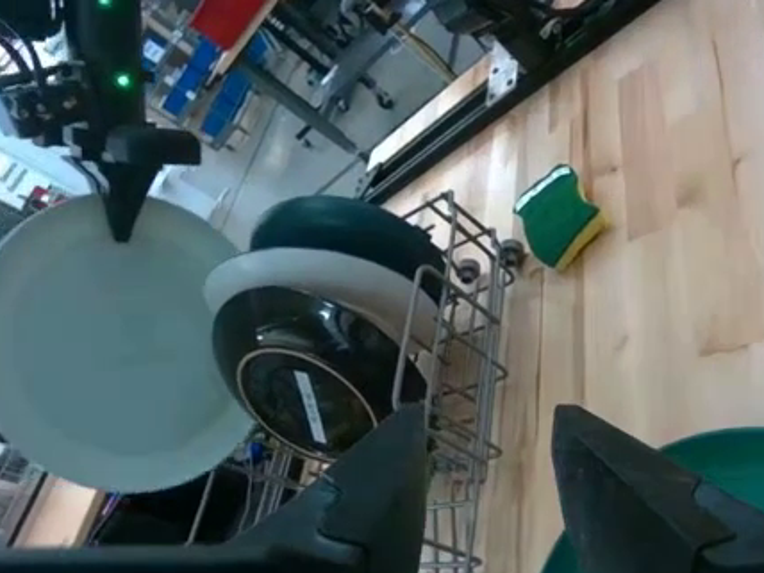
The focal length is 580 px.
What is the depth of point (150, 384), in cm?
54.0
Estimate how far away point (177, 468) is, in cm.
54.8
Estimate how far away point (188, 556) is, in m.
0.036
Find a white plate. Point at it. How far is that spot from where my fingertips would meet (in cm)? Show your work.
Where the fingertips would meet: at (492, 429), depth ≈ 11.0 cm
White plate: at (102, 391), depth ≈ 51.7 cm
Forward = object depth − fingertip depth = 51.7 − 11.0 = 40.7 cm
Right of the fingertips ≈ -31.2 cm
Down from the fingertips ≈ 3.8 cm
Straight-line distance = √(forward² + right² + down²) = √(40.7² + (-31.2)² + 3.8²) = 51.4 cm
